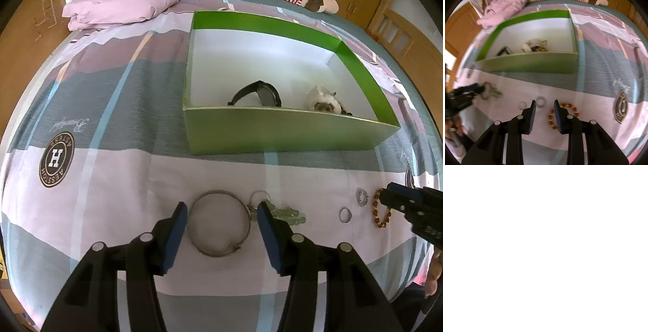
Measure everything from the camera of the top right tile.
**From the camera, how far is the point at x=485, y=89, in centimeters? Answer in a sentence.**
Seen from the camera, the point at x=485, y=89 lies at a depth of 20.4 centimeters.

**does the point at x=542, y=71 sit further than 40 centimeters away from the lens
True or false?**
False.

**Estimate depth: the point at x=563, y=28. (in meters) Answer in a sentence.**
Along the camera's viewing axis, the point at x=563, y=28 is 0.225 meters out.

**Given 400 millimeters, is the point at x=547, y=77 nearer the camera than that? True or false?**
True.

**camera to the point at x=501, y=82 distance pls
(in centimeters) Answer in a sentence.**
The estimated depth of the point at x=501, y=82 from the camera is 19.9 centimeters.

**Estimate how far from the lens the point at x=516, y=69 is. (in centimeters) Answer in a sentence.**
The point at x=516, y=69 lies at roughly 18.1 centimeters from the camera.

